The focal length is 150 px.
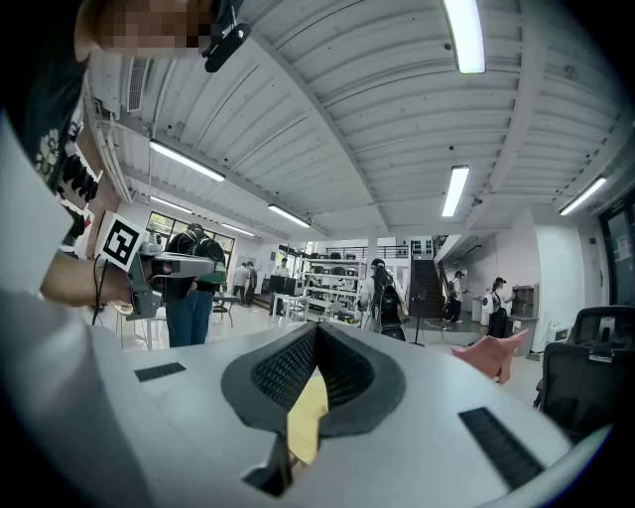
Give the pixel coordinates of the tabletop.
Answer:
(306,418)

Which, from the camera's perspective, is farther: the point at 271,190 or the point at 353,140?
the point at 271,190

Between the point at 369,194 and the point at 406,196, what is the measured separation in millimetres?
822

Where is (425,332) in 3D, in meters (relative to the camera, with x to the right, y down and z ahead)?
(2.494, 1.955, 2.785)

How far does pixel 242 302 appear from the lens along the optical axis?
5.06 metres

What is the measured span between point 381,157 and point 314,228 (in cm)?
286.6

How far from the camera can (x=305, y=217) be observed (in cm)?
399.6

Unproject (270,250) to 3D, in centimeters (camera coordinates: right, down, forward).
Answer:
(-185.7, 6.0, 569.6)

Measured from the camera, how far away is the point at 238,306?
15.397ft

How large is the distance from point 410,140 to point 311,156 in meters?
1.32

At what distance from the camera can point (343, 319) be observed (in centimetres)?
220.0

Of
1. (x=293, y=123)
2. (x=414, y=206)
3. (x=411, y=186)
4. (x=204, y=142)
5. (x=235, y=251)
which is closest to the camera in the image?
(x=293, y=123)

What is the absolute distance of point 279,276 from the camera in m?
3.98

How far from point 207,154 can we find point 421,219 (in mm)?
4592

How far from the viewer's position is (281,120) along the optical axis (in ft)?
4.58

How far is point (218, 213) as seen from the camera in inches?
154.70

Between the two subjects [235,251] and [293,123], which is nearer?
[293,123]

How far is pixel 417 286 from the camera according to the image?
2.98 meters
